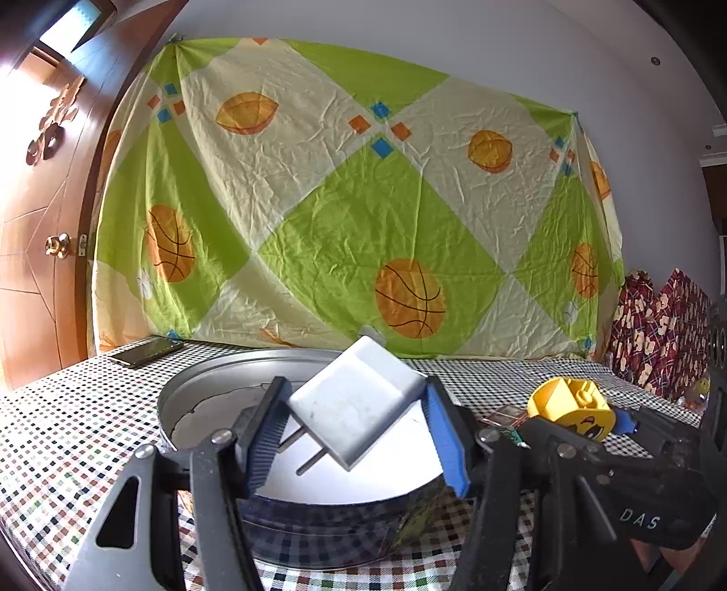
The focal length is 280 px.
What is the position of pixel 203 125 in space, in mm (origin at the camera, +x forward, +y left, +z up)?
(440, 333, 405)

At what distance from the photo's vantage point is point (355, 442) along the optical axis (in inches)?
3.66

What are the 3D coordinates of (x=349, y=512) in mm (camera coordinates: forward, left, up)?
(104, 3, -93)

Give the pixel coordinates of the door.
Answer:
[41,255]

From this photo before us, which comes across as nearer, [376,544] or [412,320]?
[376,544]

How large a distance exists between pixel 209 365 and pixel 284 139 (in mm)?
455

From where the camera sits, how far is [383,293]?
0.545 m

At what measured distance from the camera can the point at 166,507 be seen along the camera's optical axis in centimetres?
5.0

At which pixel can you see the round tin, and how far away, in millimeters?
(217, 377), 288 millimeters

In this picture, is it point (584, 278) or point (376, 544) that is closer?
point (376, 544)

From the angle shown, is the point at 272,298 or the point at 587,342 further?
the point at 587,342

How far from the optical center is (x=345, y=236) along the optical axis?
52.0 centimetres

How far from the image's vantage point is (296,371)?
0.355 m

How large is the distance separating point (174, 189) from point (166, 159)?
85 mm

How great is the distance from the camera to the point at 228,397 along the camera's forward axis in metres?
0.294

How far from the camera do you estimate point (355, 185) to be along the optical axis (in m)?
0.507

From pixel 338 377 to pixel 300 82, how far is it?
652 mm

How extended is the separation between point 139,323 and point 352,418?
2.124ft

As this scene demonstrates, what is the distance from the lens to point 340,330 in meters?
0.570
